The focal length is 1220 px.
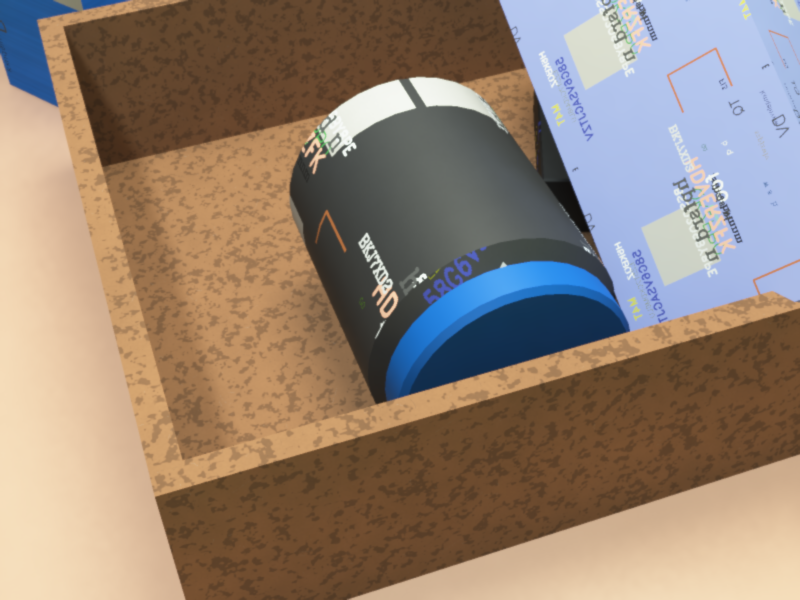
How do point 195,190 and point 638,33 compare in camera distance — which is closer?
point 638,33

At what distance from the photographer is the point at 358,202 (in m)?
0.401

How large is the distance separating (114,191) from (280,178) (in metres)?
0.073

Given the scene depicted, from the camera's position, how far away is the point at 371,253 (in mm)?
387

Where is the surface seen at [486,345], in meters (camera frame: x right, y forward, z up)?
(0.026, 0.364, -0.014)

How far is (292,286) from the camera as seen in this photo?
484 millimetres

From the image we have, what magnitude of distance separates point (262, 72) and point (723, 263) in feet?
0.815

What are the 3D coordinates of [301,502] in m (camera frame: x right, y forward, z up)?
(-0.028, 0.343, -0.057)

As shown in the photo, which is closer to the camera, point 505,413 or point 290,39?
point 505,413

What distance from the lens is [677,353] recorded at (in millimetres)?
356

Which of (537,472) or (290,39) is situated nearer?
(537,472)

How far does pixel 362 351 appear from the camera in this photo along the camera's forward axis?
387mm

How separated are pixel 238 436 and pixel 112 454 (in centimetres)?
4.5

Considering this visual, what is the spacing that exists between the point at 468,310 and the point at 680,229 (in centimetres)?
7.8

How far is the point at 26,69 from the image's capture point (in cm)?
58.4

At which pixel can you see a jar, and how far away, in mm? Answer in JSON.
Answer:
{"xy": [442, 241], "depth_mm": 371}

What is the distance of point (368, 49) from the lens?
553 millimetres

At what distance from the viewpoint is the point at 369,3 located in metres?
0.537
